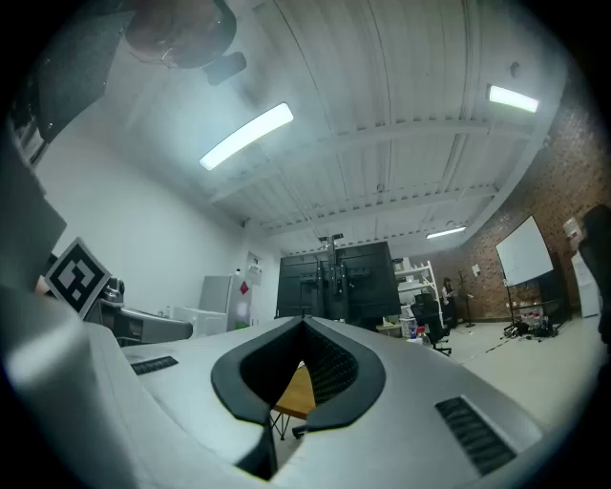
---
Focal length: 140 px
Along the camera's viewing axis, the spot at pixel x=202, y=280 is 6 ft out.
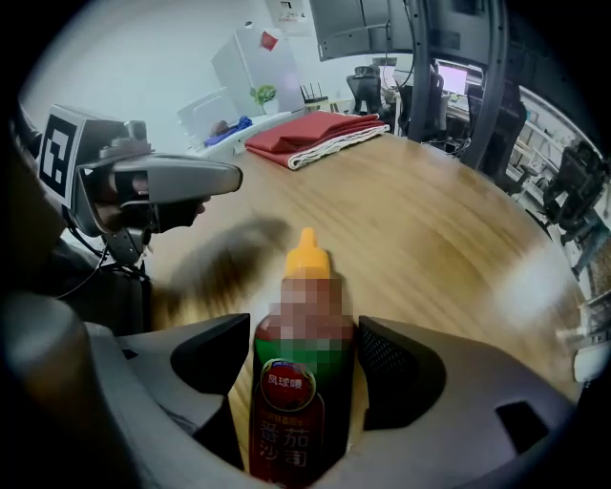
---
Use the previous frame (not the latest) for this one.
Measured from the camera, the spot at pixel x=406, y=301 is 11 ft away.
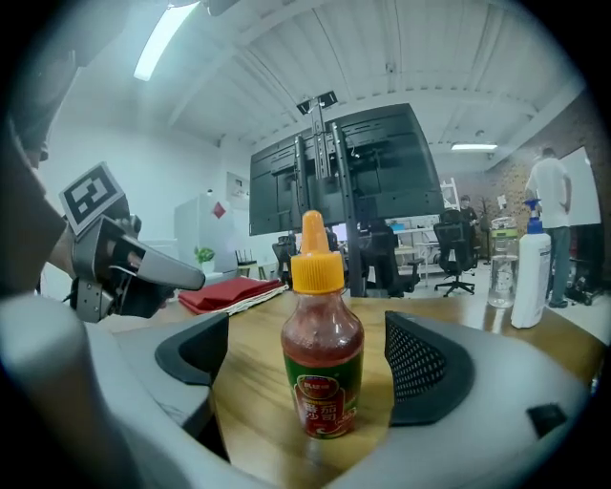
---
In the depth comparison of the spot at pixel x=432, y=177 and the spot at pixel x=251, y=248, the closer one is the spot at pixel x=432, y=177.
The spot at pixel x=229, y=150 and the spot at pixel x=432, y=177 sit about 10 ft from each other.
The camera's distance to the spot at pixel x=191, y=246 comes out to 4 ft.
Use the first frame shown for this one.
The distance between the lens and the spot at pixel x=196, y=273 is 6 ft.
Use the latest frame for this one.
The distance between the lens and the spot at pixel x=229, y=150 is 7 ft.
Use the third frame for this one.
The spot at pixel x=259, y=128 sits 7 ft from the camera.
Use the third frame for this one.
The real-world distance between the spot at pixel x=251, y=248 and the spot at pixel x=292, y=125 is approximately 8 ft.
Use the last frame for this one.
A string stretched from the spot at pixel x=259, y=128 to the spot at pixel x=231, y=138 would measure 2 ft.
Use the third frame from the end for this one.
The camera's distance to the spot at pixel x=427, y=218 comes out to 11 ft.
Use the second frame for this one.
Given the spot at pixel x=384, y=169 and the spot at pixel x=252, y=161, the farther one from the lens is the spot at pixel x=252, y=161.
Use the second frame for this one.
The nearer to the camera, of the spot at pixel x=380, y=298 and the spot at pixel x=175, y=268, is the spot at pixel x=380, y=298.
